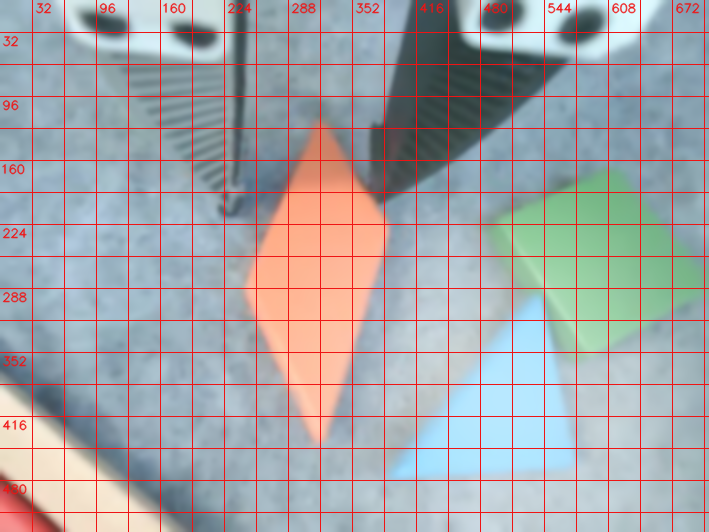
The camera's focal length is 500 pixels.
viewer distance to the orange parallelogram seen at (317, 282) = 0.105 m
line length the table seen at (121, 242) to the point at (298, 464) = 0.064 m
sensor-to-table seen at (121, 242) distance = 0.116 m
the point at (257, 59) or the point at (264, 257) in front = the point at (264, 257)
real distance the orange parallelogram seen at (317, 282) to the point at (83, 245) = 0.056 m
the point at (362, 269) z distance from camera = 0.109 m
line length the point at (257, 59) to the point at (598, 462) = 0.132 m
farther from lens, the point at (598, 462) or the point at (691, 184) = the point at (691, 184)
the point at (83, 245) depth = 0.115 m
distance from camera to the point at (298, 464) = 0.099 m
